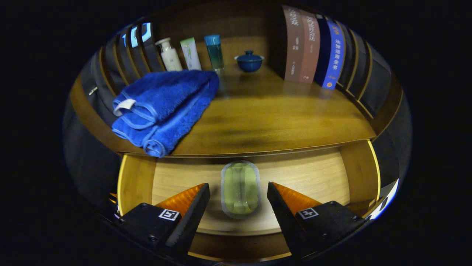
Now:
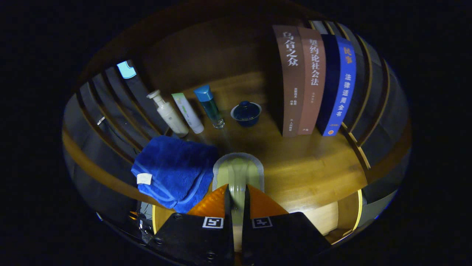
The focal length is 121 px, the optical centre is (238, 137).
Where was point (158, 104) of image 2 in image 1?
[163, 48]
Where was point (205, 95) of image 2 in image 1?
[213, 41]
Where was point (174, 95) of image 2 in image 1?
[182, 42]
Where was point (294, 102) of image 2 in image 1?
[296, 47]
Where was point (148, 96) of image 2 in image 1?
[157, 42]
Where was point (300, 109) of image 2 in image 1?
[301, 55]
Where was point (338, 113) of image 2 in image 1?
[334, 67]
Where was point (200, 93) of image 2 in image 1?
[208, 38]
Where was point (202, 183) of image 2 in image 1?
[197, 104]
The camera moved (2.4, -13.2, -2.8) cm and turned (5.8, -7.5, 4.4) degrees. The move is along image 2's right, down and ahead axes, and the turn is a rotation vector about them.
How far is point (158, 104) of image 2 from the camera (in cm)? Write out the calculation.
Match in image 1: (163, 48)
Lens distortion: too large to triangulate
Depth ≈ 25.5 cm
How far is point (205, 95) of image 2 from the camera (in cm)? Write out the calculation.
Match in image 1: (213, 41)
Lens distortion: too large to triangulate
Depth ≈ 24.7 cm
